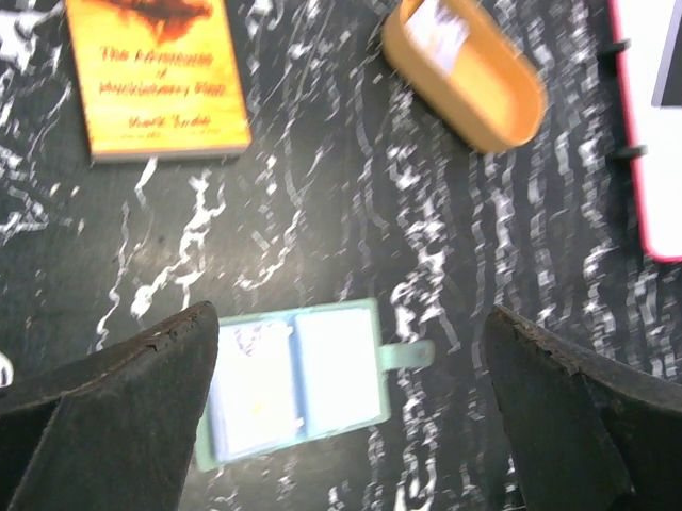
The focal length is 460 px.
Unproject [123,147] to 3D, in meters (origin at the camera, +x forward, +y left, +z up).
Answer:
(0.315, 0.146, 0.073)

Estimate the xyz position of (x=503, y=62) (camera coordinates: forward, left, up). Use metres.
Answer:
(0.500, -0.179, 0.213)

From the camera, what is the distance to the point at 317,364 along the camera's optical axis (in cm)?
36.2

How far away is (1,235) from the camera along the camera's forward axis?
292mm

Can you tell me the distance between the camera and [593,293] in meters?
0.553

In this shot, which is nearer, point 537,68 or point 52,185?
point 52,185

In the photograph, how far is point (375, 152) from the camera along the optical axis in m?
0.432

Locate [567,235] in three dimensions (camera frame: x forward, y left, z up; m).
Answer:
(0.545, -0.274, 0.024)

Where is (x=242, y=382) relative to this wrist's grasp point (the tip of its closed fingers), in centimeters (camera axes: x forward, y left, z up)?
(18.3, 7.3, -7.2)

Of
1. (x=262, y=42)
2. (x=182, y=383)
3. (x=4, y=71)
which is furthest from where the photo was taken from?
(x=262, y=42)

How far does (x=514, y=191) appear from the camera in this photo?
0.513 m

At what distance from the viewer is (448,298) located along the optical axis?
17.62 inches

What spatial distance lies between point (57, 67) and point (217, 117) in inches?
4.31

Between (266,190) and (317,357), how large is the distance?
0.140 meters

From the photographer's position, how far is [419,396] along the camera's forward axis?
16.41 inches

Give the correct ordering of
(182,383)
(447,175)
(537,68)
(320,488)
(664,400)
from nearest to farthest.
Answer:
(664,400) → (182,383) → (320,488) → (447,175) → (537,68)

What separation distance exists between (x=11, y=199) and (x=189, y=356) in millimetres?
250

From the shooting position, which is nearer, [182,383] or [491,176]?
[182,383]

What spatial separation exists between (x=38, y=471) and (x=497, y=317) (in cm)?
11.3

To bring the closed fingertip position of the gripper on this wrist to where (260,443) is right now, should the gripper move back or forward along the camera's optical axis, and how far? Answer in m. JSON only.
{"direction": "forward", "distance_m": 0.184}

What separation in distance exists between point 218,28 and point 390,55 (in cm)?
16.8

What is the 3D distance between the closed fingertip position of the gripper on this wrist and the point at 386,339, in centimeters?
26.8

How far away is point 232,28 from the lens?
0.384 m

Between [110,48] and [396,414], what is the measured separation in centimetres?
36.0

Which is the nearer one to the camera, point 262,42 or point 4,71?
point 4,71

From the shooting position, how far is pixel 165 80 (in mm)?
332

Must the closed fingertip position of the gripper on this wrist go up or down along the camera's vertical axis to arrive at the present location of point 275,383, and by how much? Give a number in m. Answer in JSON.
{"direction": "down", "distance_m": 0.077}
